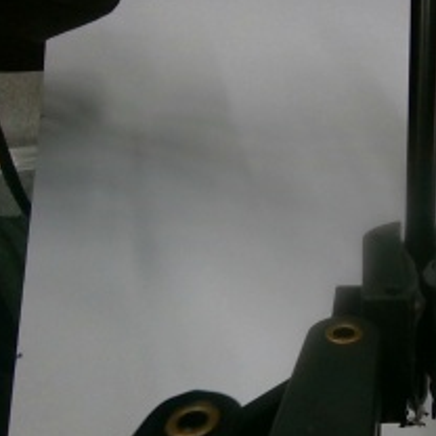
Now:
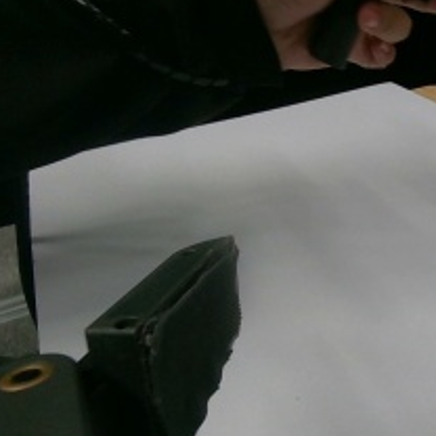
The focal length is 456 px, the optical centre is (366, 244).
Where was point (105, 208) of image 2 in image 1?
[133, 70]
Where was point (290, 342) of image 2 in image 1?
[312, 272]
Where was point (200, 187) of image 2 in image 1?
[241, 64]
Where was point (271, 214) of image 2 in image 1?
[317, 112]
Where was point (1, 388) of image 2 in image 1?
on the gripper
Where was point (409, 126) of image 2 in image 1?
out of view
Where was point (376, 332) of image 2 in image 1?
hidden
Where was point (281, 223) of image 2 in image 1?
[327, 124]
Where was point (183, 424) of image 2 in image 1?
on the gripper
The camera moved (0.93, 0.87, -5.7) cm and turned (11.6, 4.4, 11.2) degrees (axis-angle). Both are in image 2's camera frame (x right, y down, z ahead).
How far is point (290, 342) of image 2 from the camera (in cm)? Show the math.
Match in image 1: (312, 272)
Lens distortion: small
Corrected for the turn = (312, 272) rotated by (-11.6, -4.4, -11.2) degrees = (290, 382)
Parallax in y = 382 - 342 = 40 px
Pixels from centre = 382 - 244 = 138 px
Depth = (focal length * move down - pixels from centre * move ahead) / parallax = (456 * 0.87 - 138 * (-5.7)) / 40 = (396.72 - (-786.6)) / 40 = 1183.32 / 40 = 29.6 cm
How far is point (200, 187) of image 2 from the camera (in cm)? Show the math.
Match in image 1: (241, 64)
Lens distortion: small
Corrected for the turn = (241, 64) rotated by (-11.6, -4.4, -11.2) degrees = (187, 190)
Parallax in x = 187 - 200 = -13 px
Pixels from centre = 187 - 366 = -179 px
Depth = (focal length * move right - pixels from centre * move ahead) / parallax = (456 * 0.93 - (-179) * (-5.7)) / (-13) = (424.08 - 1020.3) / (-13) = -596.22 / (-13) = 45.9 cm
